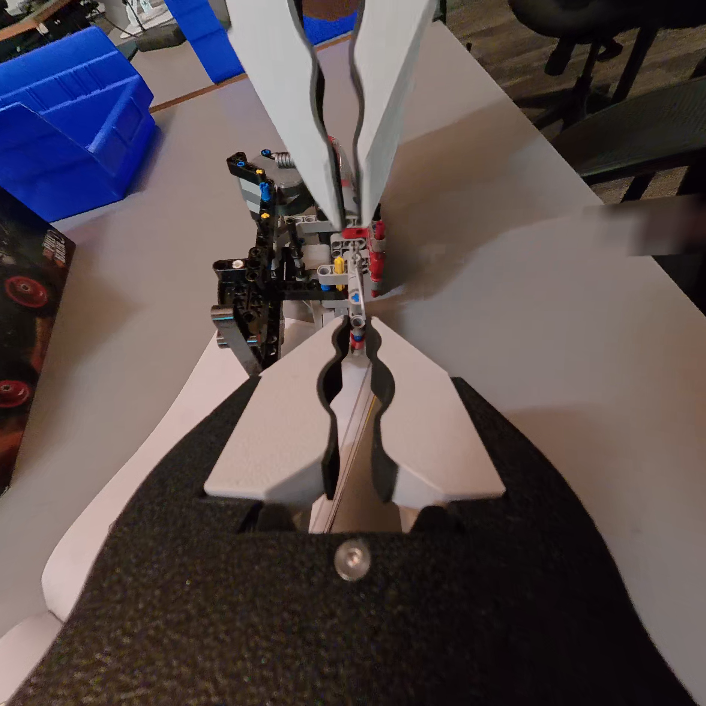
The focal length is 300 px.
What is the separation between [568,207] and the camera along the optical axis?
20.4 centimetres

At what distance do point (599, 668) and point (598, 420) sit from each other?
13.1cm

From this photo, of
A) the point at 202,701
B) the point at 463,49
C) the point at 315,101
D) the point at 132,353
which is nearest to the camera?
the point at 202,701

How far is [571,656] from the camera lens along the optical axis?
1.58 inches

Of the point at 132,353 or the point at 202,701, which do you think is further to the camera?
the point at 132,353

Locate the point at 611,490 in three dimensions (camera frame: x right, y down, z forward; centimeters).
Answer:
(11.0, 5.9, 12.7)

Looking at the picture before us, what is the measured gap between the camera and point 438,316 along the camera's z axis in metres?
0.188

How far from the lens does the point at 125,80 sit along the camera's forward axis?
41.3cm

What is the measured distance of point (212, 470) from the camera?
6.8cm

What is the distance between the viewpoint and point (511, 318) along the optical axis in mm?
175

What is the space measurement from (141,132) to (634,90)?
6.288 feet

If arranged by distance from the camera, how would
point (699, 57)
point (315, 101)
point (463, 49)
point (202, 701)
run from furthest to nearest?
point (699, 57)
point (463, 49)
point (315, 101)
point (202, 701)

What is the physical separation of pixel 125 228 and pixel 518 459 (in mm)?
417

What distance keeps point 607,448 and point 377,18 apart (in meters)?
0.182

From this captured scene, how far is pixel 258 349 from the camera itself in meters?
0.136

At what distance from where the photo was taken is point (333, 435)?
0.077 metres

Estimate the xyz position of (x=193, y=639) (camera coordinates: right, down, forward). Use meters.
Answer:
(-0.022, 0.040, 0.042)

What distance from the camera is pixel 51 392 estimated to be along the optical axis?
0.770ft

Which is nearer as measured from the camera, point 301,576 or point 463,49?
point 301,576

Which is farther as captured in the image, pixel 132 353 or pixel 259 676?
pixel 132 353

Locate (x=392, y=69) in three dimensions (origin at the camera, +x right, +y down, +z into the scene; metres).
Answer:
(0.012, -0.086, 0.092)

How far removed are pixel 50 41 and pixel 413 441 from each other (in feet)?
11.839

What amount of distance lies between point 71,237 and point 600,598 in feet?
1.637
